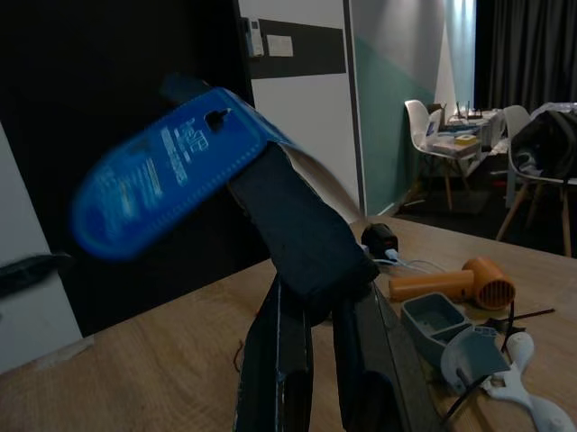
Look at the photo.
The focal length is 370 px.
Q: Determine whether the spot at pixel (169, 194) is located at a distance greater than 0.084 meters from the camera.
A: Yes.
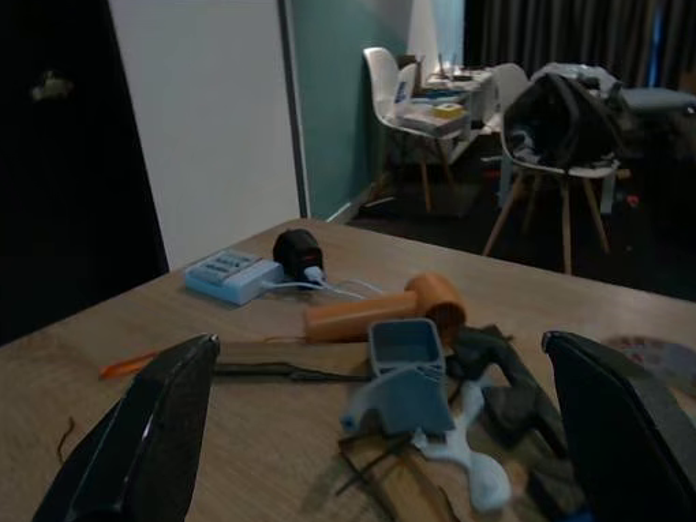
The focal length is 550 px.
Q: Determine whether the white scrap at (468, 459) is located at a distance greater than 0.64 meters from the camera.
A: No.
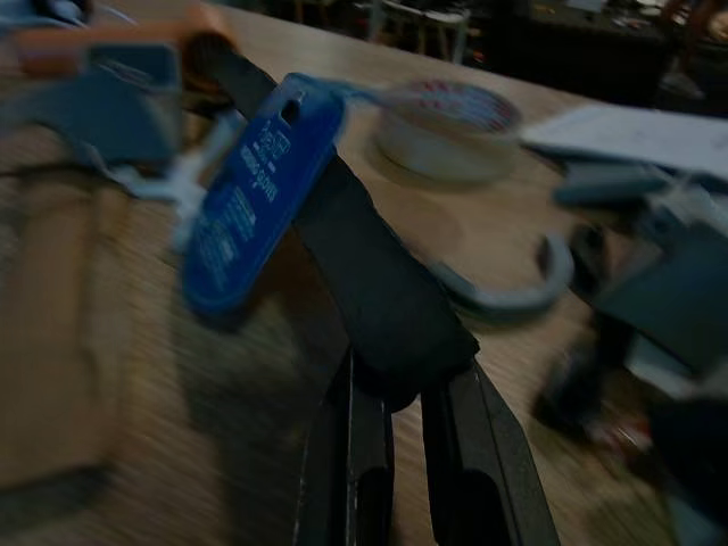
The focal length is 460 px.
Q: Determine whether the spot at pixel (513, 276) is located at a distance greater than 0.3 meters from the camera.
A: No.
